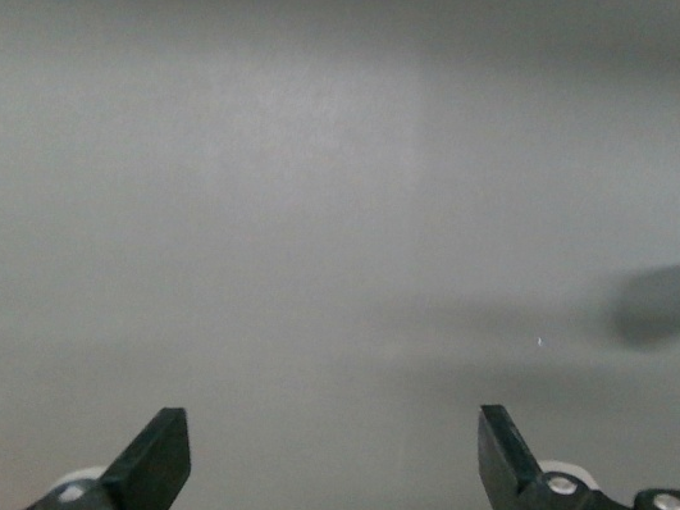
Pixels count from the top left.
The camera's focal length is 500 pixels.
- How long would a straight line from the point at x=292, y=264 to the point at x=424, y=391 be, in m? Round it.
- 0.19 meters
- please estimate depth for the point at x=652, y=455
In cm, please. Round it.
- 49 centimeters
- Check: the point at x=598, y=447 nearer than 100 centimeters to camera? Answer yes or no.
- yes
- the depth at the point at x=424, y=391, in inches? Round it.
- 20 inches
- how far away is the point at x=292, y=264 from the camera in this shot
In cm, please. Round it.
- 51 centimeters
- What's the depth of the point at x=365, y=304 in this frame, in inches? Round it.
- 20 inches
